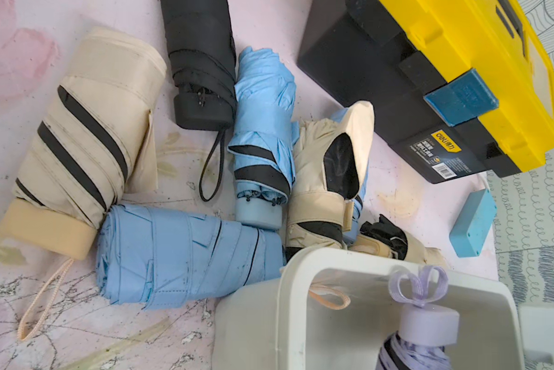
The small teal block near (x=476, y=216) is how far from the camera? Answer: 577 millimetres.
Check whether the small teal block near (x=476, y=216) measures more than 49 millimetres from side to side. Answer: Yes.
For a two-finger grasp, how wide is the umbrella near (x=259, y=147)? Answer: 61 millimetres.
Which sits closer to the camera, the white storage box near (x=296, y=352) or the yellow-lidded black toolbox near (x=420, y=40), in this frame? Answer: The white storage box.
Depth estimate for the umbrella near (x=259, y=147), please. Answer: 295 millimetres.
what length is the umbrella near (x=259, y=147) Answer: 167 millimetres.
